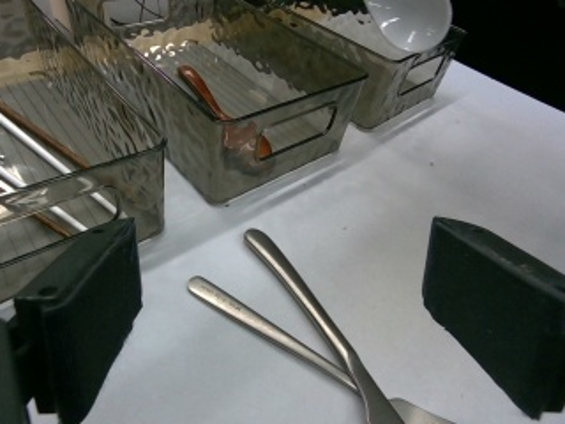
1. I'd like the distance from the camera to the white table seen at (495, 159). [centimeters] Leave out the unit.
41.1
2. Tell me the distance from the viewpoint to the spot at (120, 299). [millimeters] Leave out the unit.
81
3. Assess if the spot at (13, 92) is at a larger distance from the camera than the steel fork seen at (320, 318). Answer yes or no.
Yes
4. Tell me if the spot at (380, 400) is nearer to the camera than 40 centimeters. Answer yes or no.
Yes
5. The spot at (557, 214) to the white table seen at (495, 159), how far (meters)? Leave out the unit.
0.078
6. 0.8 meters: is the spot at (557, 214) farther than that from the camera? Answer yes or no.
No
